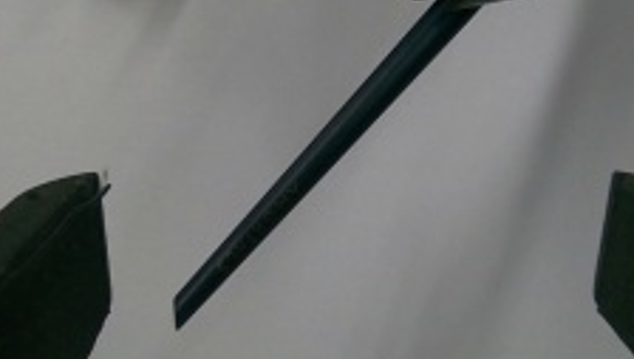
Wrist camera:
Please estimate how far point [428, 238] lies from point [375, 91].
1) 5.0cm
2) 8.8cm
2)
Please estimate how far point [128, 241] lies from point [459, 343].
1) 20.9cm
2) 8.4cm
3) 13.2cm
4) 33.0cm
3)
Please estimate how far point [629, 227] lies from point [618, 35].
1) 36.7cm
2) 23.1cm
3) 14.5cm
3)
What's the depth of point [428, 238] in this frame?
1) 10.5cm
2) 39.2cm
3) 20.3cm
3)
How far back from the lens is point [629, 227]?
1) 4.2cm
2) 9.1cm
2)
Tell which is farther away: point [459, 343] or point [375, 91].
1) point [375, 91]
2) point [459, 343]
2)
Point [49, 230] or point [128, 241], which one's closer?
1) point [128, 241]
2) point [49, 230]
2)
